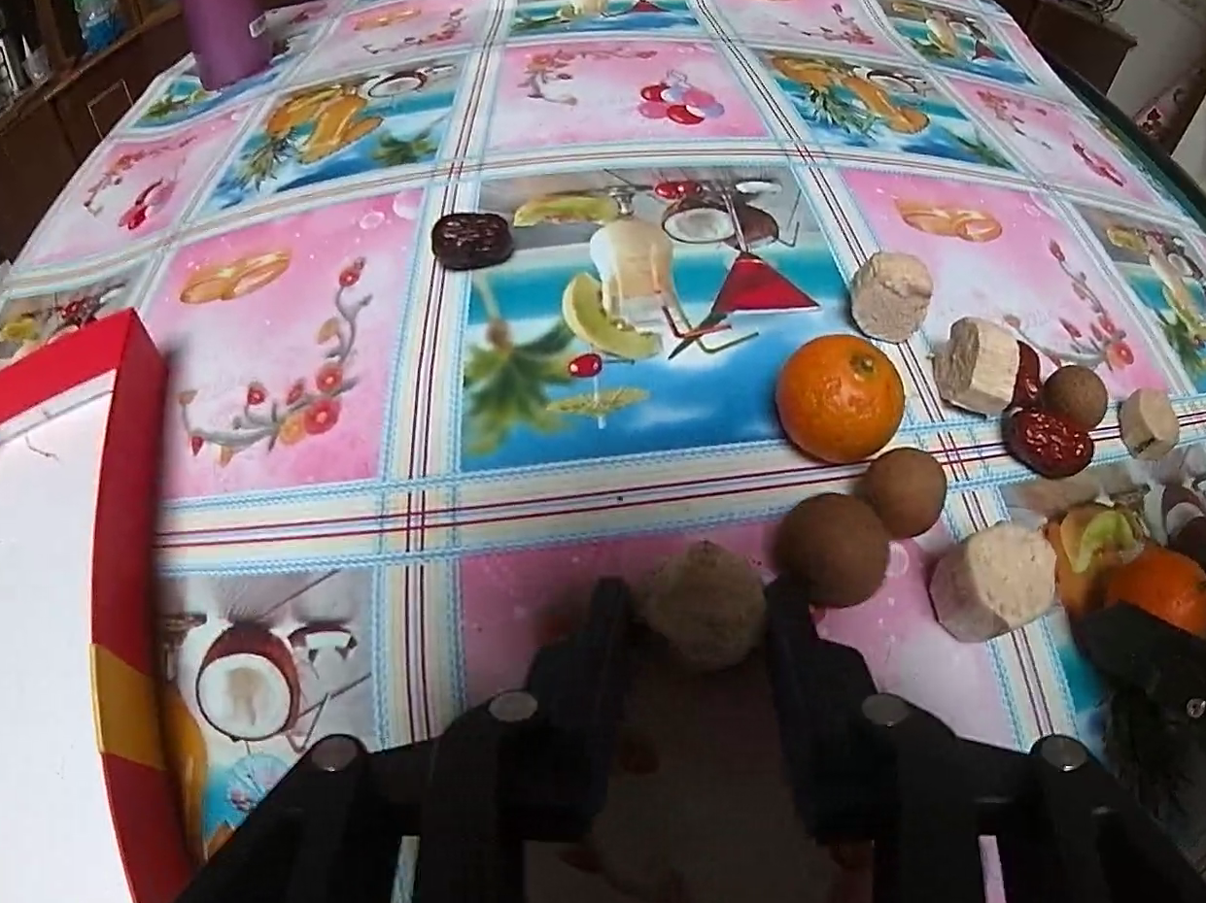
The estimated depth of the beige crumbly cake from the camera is 10.8 cm.
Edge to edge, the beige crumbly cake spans 2.2 cm.
